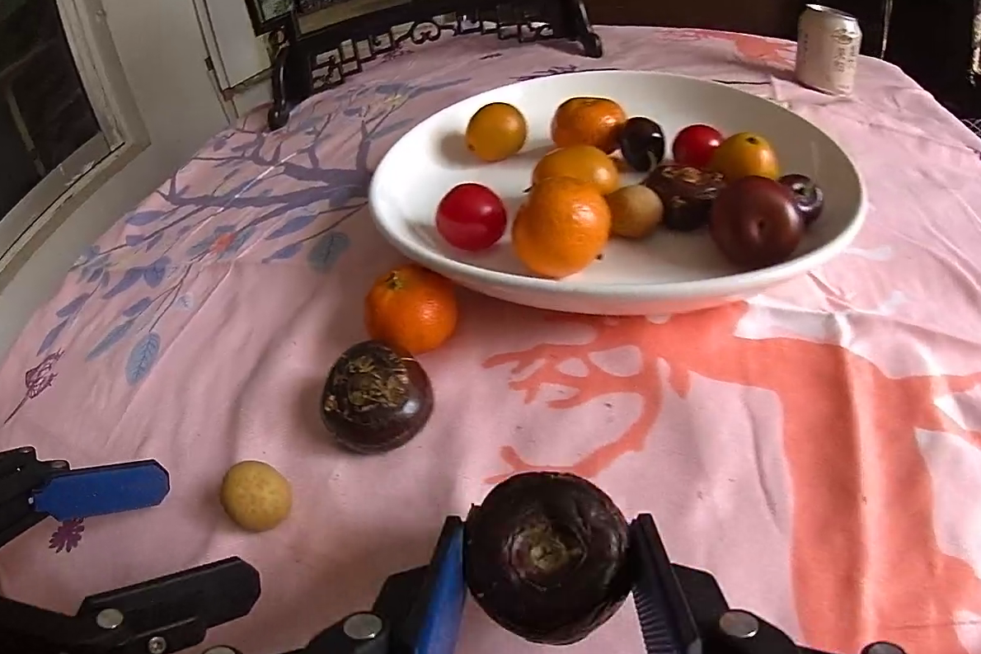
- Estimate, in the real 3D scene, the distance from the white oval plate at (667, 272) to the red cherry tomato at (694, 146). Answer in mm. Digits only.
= 93
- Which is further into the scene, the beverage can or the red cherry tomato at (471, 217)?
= beverage can
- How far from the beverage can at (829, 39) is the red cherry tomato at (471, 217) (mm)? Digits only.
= 423
